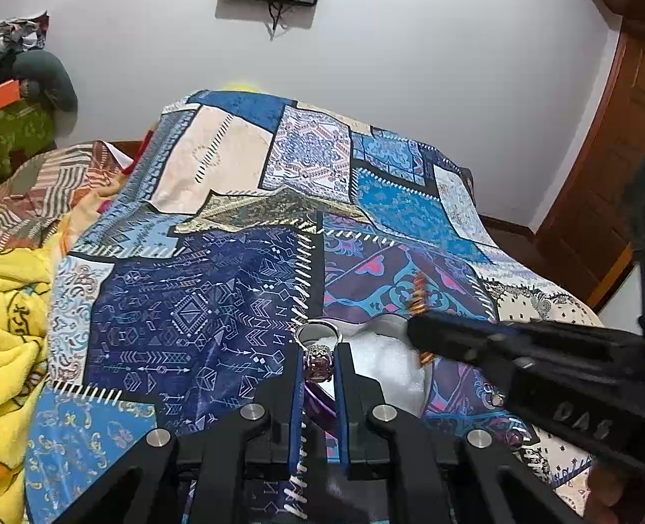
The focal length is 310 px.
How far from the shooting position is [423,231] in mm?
524

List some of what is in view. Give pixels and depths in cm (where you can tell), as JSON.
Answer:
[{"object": "silver ring", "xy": [319, 354]}, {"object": "patchwork bed cover", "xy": [199, 314], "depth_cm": 20.9}]

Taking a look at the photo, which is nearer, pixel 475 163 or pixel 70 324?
pixel 70 324

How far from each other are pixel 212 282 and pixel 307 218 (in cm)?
13.4

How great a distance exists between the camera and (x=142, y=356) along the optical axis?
19.2 cm

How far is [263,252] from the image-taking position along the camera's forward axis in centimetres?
26.1

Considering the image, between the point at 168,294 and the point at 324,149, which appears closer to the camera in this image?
the point at 168,294

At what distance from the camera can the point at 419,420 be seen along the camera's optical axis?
0.073 meters

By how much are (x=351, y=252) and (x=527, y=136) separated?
6.012 feet

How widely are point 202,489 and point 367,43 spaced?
147.2 centimetres

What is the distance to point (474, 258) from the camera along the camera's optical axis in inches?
19.39

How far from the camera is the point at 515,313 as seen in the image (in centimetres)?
30.6

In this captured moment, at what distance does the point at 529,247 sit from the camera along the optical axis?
184.1 centimetres

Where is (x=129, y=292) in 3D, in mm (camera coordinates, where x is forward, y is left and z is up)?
(232, 170, -25)

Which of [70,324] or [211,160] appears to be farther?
[211,160]

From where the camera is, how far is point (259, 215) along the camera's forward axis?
1.187 ft

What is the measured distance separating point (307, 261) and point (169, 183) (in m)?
0.275

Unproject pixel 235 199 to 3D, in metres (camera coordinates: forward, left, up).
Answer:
(0.445, 0.131, 0.096)
